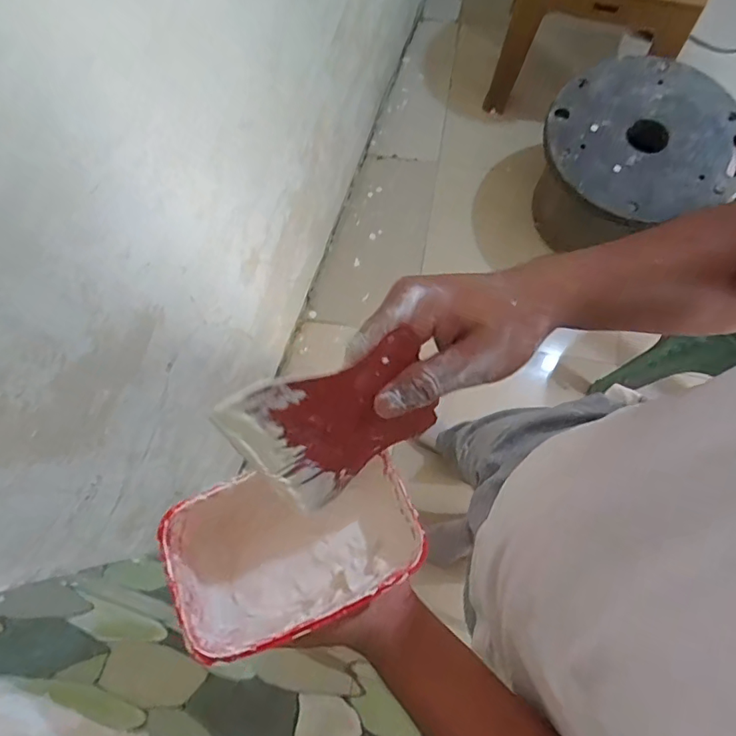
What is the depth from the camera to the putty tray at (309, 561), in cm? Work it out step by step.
Edge pixels: (170, 590), (415, 509)
Physical size across the line of sight ≈ 17.3 cm
Size in pixels = sqrt((415 - 170)^2 + (590 - 509)^2) = 258 px
Focal length ≈ 510 px
Distance = focal length * physical size / size in pixels = 510 * 17.3 / 258 = 34.2 cm
